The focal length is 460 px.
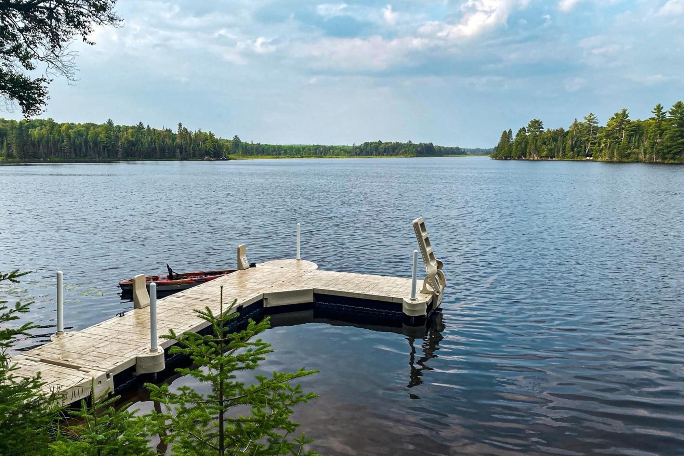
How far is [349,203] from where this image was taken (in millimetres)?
46625

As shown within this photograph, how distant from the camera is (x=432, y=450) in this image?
311 inches

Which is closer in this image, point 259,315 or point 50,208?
point 259,315

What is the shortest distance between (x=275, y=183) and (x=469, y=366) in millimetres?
68489

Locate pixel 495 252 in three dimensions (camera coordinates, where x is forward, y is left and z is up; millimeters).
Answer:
(23641, -7817, -1272)

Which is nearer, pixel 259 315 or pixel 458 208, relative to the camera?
pixel 259 315

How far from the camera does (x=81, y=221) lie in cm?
3297

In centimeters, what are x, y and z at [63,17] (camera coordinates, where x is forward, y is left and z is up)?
(1253, 753, 568)

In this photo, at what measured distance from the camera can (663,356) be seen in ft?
38.0

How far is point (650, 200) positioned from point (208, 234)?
43.8 metres

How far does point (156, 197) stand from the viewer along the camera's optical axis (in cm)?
5053

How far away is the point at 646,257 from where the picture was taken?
73.6ft

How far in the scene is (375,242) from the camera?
26.5 metres

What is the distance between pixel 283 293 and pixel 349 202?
3378 centimetres

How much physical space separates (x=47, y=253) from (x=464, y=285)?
20039 mm

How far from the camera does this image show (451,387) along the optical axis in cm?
1023

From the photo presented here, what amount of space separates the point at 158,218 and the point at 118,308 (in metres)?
21.3

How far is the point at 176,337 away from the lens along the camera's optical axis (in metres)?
4.40

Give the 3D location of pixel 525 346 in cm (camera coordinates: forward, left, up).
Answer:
(1227, -484, -313)

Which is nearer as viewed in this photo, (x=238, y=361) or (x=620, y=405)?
(x=238, y=361)

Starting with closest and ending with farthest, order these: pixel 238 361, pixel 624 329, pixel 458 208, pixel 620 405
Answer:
pixel 238 361 → pixel 620 405 → pixel 624 329 → pixel 458 208

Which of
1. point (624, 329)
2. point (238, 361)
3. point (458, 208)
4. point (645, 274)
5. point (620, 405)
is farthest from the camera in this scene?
point (458, 208)

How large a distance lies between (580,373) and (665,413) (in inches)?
73.2
